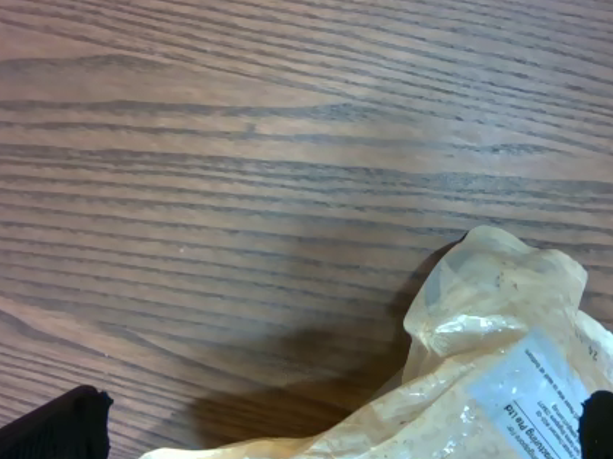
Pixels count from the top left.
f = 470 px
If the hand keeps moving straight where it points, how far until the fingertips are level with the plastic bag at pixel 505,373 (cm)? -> ~4.8 centimeters
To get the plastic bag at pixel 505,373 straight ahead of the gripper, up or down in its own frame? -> down
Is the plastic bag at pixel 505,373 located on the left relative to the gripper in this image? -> no
